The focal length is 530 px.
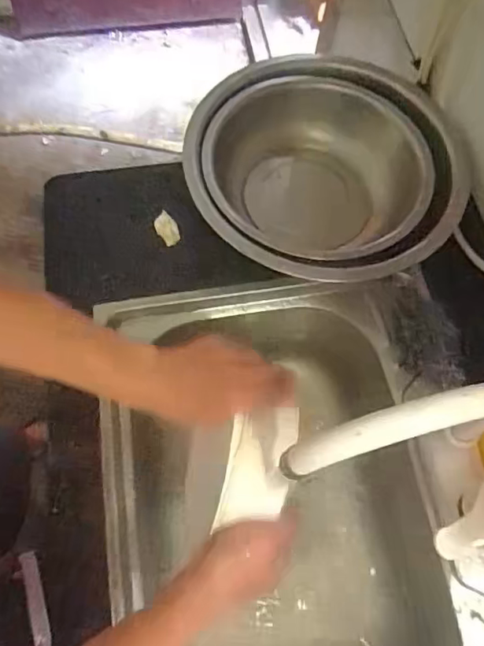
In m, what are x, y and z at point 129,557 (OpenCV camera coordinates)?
(-0.115, 0.239, 0.552)

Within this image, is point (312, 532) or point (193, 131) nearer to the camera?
point (193, 131)

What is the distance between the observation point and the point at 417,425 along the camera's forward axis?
337 mm

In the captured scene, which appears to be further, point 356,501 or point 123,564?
point 356,501

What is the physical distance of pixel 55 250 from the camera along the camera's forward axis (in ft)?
2.440

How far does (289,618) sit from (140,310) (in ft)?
1.328

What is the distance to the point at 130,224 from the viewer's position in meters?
0.729

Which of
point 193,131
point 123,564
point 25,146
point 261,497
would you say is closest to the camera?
point 261,497

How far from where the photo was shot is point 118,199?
0.721 metres

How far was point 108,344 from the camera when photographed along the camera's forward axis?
1.463 feet

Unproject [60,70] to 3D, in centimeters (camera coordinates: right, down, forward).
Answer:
(-58.9, -81.7, 168.9)

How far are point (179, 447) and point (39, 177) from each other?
116.2 centimetres

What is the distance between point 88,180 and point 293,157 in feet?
0.937

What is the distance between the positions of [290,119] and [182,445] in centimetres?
44.6

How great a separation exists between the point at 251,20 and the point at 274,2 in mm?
186

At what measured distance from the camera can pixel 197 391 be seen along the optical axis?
46.8cm

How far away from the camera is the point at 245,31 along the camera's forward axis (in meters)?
1.918

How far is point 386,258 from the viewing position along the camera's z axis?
60.7 centimetres

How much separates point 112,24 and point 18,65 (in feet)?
1.103

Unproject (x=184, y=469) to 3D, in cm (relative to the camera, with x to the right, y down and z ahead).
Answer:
(-7.2, 18.1, 67.0)

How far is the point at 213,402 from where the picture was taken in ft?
1.545

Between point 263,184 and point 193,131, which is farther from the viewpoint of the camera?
point 263,184

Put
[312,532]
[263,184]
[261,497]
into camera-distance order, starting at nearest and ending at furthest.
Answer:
[261,497] < [312,532] < [263,184]
